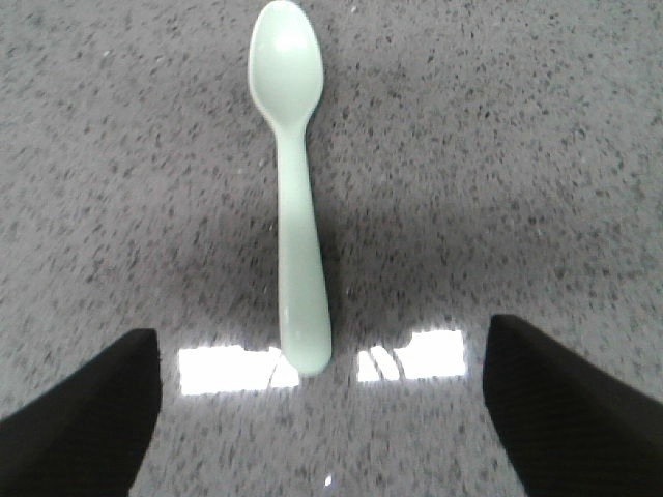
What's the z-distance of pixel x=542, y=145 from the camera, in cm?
22.8 centimeters from the camera.
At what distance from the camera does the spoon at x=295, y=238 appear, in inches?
8.6 inches.
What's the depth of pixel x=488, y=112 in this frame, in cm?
The camera is 23.0 centimeters from pixel x=488, y=112.
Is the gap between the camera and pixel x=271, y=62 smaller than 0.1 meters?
Nope
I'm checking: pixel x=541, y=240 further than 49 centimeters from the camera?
Nope
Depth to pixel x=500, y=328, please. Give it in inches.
Maybe 4.5 inches.
